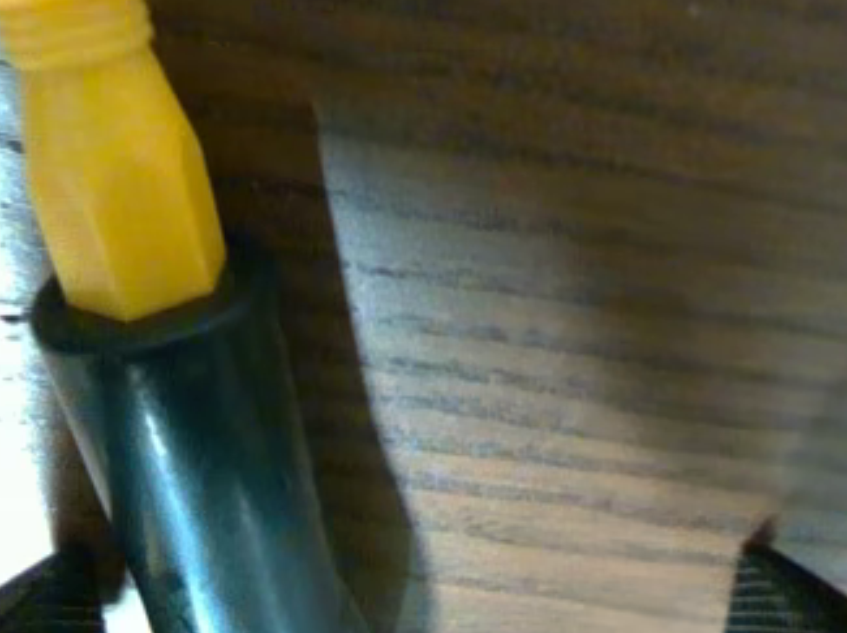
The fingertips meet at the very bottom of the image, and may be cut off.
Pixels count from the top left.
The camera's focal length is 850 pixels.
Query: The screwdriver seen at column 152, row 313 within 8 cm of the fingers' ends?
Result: yep
